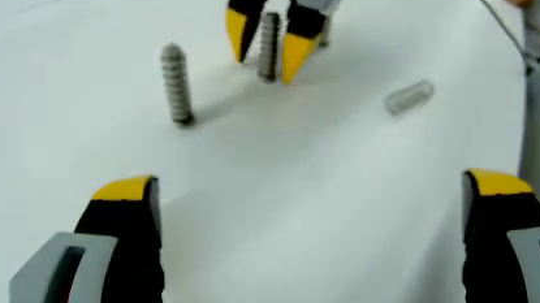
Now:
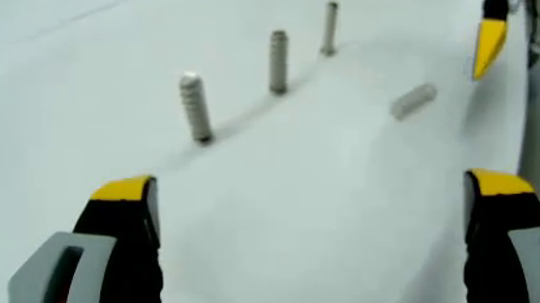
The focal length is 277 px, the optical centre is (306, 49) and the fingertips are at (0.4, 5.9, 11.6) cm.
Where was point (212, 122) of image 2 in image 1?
[195, 103]
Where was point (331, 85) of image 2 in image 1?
[323, 75]
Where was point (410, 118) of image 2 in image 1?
[406, 115]
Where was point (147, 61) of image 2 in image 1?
[134, 40]
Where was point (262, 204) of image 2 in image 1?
[244, 193]
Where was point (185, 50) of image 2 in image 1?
[173, 30]
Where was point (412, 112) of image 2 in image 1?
[408, 109]
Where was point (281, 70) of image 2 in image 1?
[272, 58]
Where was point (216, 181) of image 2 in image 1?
[196, 165]
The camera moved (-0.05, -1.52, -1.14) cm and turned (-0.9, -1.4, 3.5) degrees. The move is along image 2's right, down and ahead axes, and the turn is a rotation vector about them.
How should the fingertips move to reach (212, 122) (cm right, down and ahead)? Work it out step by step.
Same point in image 1: (195, 103)
Lens distortion: small
Without the rotation = (195, 103) rotated by (0.9, 1.4, -3.5) degrees = (206, 104)
Shift in y = 104 - 122 = -18 px
Pixels from centre = 104 - 49 = 55 px
Depth = (focal length * move down - pixels from centre * move ahead) / shift = (277 * (-1.52) - 55 * (-1.14)) / (-18) = (-421.04 - (-62.7)) / (-18) = -358.34 / (-18) = 19.9 cm
Right of the camera: about -7.2 cm
Down from the camera: about 5.6 cm
Offset = (right, down, depth) - fingertips = (-7.2, 5.6, 19.9) - (0.4, 5.9, 11.6) = (-7.6, -0.3, 8.3) cm
Between the fingers? no
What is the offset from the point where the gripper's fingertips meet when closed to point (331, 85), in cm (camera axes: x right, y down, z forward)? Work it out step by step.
Same point in image 1: (323, 75)
Lens distortion: small
Without the rotation = (323, 75) rotated by (0.9, 1.4, -3.5) degrees = (331, 69)
Shift in y = 69 - 85 = -16 px
Pixels from centre = 69 - 49 = 20 px
Depth = (focal length * move down - pixels from centre * move ahead) / shift = (277 * (-1.52) - 20 * (-1.14)) / (-16) = (-421.04 - (-22.8)) / (-16) = -398.24 / (-16) = 24.9 cm
Right of the camera = (x - centre x) * depth / focal length = (331 - 306) * 24.9 / 277 = 2.2 cm
Down from the camera = (y - centre y) * depth / focal length = (85 - 49) * 24.9 / 277 = 3.2 cm
Offset = (right, down, depth) - fingertips = (2.2, 3.2, 24.9) - (0.4, 5.9, 11.6) = (1.8, -2.7, 13.3) cm
Between the fingers? no
